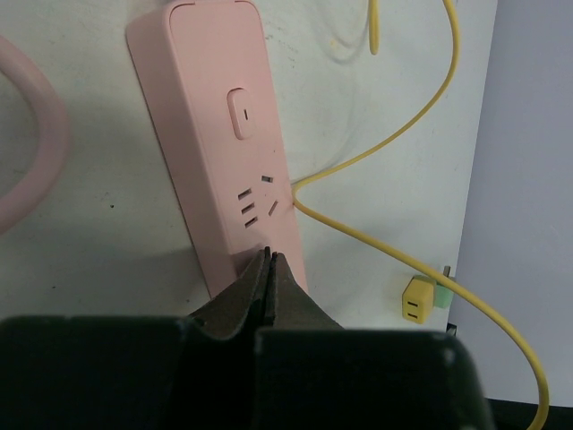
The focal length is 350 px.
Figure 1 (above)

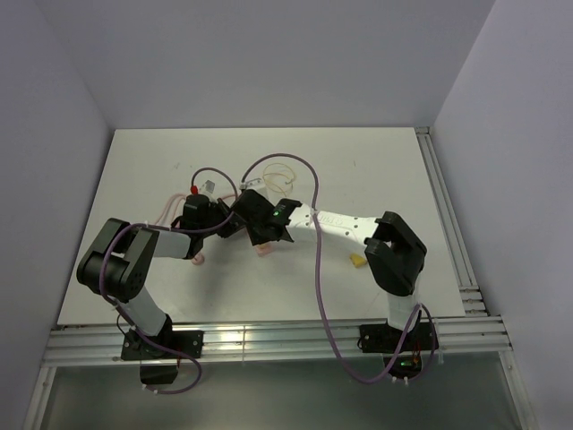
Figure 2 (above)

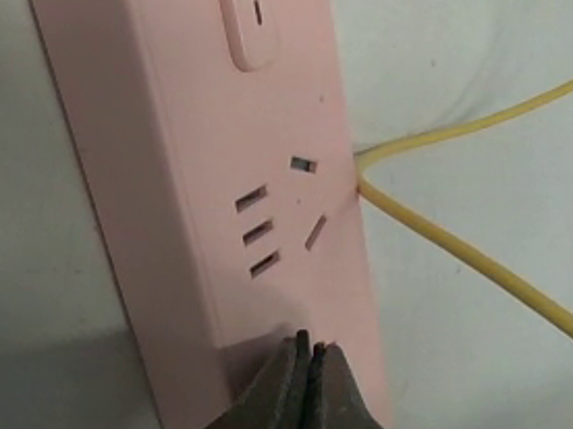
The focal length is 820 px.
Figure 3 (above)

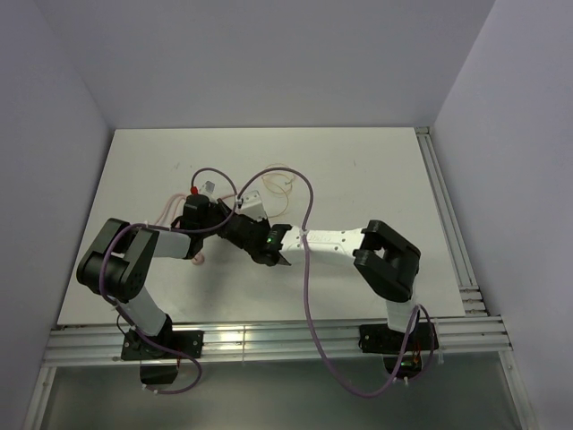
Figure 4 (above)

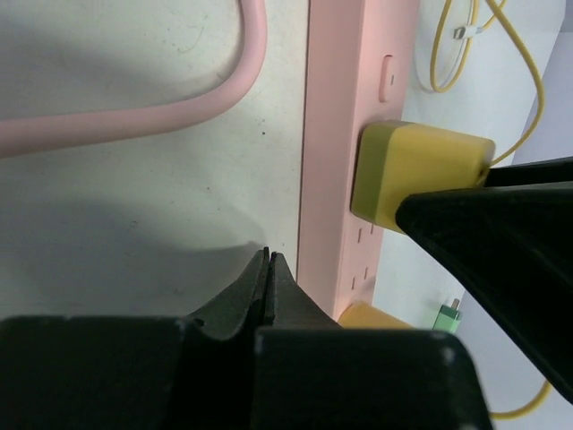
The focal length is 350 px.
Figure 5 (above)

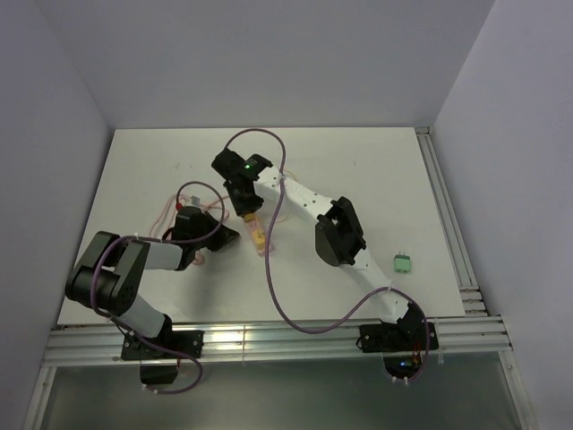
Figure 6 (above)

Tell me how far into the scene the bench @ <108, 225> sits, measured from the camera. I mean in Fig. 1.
Depth: 12.4 centimetres.

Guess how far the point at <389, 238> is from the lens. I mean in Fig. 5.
About 27.9 centimetres from the camera.

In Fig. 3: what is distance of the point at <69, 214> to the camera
Somewhere near 14.3 centimetres.

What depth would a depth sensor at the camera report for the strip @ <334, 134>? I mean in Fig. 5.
Depth: 14.5 centimetres.

